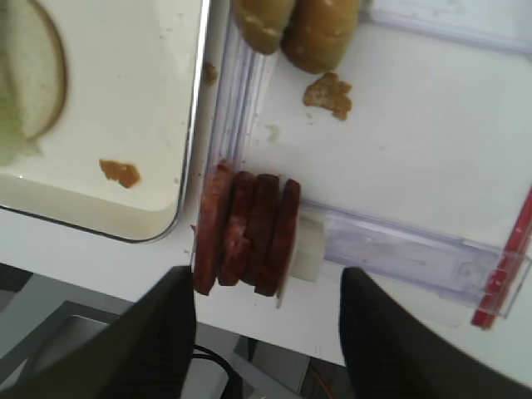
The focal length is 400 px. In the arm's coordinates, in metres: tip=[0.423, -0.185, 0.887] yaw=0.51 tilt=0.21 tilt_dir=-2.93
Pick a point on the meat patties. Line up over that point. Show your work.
Meat patties: pixel (247, 241)
Where the gripper would land: (300, 206)
Gap right in the image: about -0.022 m
Gap up in the image: about -0.014 m
Image right, in the arm's axes = (cos(yaw), sin(yaw)) = (cos(0.51), sin(0.51)) = (0.873, 0.488)
Image up, in the arm's axes = (-sin(yaw), cos(yaw)) = (-0.488, 0.873)
Move = gap right * image right + gap up * image up = -0.022 * (0.873, 0.488) + (-0.014) * (-0.488, 0.873) = (-0.012, -0.023) m
Target = tip + move = (0.423, -0.185) + (-0.012, -0.023) = (0.411, -0.208) m
Distance to move = sqrt((-0.012)^2 + (-0.023)^2) = 0.026 m
Lined up before the move (within 0.02 m)? 0.026 >= 0.02, so no
